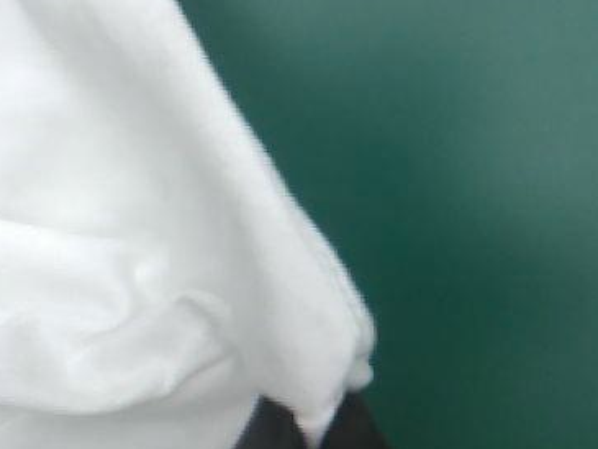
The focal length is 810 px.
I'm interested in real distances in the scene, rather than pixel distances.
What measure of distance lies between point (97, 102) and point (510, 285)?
9.3 cm

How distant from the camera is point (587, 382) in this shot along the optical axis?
0.576 ft

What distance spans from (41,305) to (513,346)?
98 millimetres

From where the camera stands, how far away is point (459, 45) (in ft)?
0.53

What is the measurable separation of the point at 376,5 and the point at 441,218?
0.150ft

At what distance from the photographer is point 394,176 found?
17.0 centimetres

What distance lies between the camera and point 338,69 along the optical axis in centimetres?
16.6

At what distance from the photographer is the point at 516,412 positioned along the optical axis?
17.9 cm

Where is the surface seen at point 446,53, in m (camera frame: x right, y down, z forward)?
(0.030, -0.034, 0.163)

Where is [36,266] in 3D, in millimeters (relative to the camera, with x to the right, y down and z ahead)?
(-48, 8, 150)

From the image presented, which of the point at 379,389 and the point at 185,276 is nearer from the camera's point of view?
the point at 185,276

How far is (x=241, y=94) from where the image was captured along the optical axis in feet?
0.56

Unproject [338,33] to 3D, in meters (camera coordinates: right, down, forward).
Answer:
(0.008, -0.039, 0.165)

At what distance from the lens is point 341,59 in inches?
6.53

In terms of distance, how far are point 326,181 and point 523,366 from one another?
59 millimetres

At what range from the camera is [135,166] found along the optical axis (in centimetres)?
14.6

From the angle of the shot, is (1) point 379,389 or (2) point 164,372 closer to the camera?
(2) point 164,372

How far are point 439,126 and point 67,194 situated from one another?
2.95 inches

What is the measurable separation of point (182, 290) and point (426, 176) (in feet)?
0.19

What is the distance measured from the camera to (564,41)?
160mm
